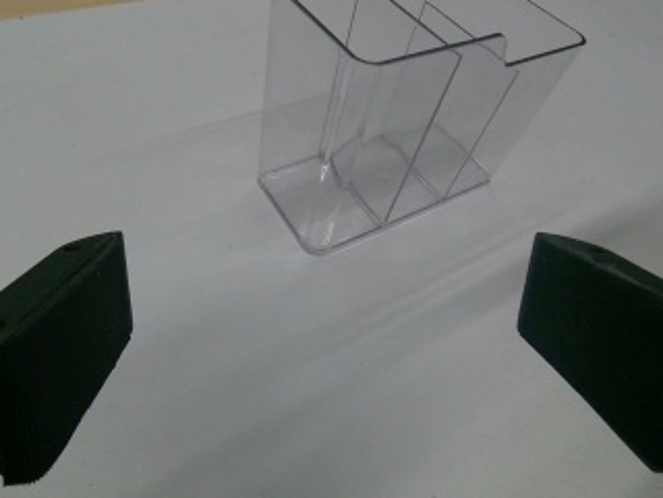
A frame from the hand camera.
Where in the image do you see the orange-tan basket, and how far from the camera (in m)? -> I don't see the orange-tan basket anywhere in the frame.
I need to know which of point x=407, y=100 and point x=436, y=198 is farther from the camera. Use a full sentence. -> Between point x=407, y=100 and point x=436, y=198, the one lying at greater depth is point x=436, y=198.
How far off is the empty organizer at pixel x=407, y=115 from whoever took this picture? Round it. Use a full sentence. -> The distance between the lens and the empty organizer at pixel x=407, y=115 is 0.16m.
